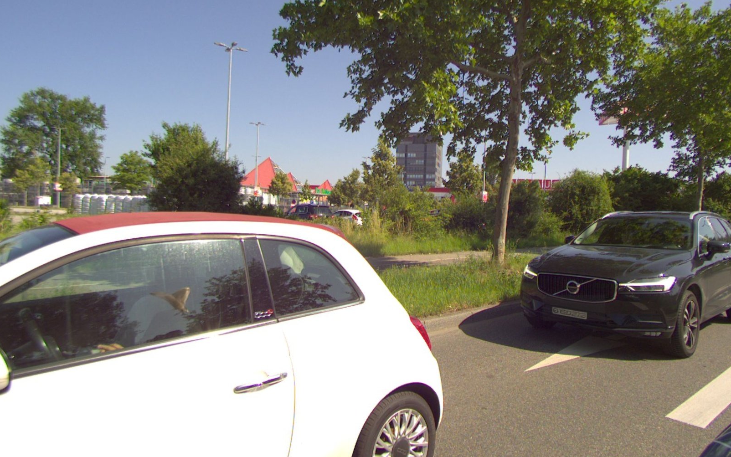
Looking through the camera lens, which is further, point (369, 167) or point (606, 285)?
point (369, 167)

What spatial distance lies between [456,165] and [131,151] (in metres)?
43.4

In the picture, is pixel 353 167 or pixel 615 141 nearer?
pixel 615 141

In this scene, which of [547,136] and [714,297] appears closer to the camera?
[714,297]

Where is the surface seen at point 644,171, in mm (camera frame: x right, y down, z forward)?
(20613, -4087, 33460)

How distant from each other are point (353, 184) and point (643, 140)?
2989cm

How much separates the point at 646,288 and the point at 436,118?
3854 mm

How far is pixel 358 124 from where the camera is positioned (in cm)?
853

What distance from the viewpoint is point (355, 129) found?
8.58m

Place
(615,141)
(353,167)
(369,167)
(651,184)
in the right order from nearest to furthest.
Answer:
(615,141)
(369,167)
(651,184)
(353,167)

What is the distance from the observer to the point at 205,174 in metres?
13.9

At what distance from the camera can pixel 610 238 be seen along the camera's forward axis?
7.33 meters

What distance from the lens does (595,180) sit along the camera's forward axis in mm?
26390

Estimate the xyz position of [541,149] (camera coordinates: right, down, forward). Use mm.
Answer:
(4687, -2030, 12012)

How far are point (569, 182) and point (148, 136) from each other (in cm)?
2885

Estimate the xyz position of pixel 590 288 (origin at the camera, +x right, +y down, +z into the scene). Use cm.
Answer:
(265, 68, 535)

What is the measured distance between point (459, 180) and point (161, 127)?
72.4 feet

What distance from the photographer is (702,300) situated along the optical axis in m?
5.29

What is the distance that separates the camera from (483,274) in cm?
975

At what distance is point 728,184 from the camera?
1884 inches

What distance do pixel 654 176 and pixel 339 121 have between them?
114 ft

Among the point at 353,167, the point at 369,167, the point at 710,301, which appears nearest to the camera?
the point at 710,301

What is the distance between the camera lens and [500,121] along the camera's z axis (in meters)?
12.5
